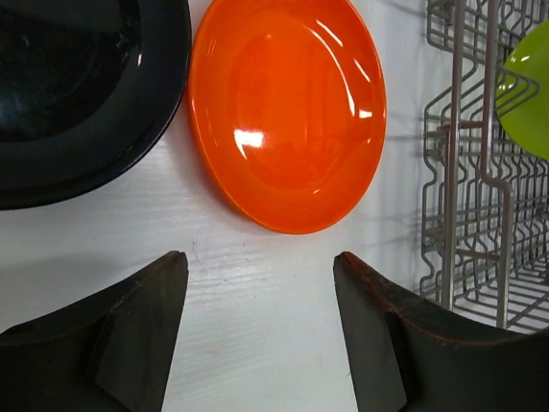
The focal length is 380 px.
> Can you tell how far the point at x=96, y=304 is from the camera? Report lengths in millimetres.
92 mm
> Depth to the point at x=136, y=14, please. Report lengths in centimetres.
16.5 cm
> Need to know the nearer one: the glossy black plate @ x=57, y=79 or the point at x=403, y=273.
the glossy black plate @ x=57, y=79
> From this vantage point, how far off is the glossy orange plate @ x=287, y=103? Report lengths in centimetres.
22.7 cm
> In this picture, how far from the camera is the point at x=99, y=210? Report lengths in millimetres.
168 mm
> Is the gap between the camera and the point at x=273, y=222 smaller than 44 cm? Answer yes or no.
yes
